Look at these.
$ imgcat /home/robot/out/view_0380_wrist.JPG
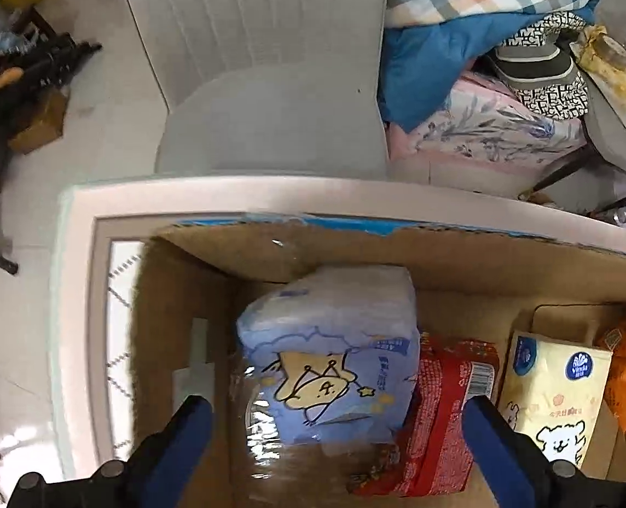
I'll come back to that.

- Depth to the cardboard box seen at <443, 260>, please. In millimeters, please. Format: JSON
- {"answer_mm": 127}
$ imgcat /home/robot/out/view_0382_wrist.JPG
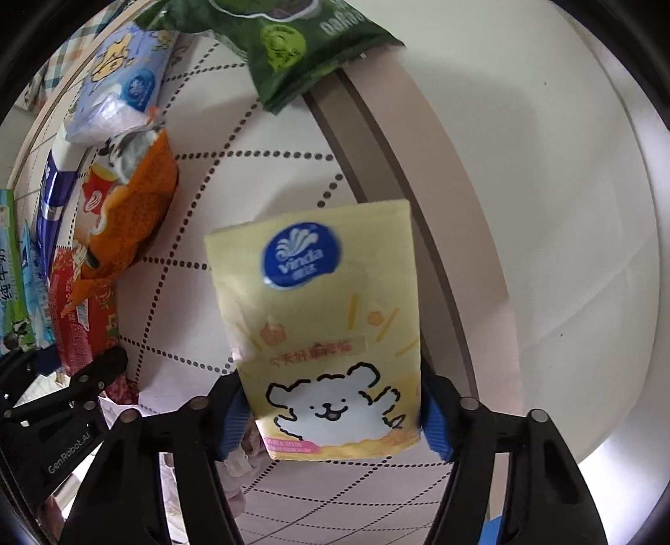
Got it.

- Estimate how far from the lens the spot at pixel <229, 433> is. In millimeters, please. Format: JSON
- {"answer_mm": 68}
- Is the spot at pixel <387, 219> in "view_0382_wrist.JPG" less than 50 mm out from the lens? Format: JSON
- {"answer": false}
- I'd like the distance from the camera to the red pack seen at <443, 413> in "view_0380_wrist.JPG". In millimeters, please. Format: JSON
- {"answer_mm": 156}
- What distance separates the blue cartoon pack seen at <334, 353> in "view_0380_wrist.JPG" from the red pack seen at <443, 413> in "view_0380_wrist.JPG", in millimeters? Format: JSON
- {"answer_mm": 85}
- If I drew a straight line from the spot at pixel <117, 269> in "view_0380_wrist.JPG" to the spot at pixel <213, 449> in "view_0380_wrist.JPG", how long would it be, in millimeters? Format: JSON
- {"answer_mm": 145}
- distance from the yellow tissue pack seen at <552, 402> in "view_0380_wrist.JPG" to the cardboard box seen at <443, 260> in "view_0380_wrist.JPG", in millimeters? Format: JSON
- {"answer_mm": 112}
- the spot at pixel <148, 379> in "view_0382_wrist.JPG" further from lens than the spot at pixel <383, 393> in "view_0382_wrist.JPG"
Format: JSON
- {"answer": true}
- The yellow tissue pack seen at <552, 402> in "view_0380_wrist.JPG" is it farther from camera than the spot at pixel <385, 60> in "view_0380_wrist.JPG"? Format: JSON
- {"answer": false}
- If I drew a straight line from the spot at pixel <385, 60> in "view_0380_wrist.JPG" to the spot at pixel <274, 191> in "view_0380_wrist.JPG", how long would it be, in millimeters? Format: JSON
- {"answer_mm": 547}
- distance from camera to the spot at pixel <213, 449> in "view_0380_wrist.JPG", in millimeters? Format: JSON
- {"answer_mm": 161}
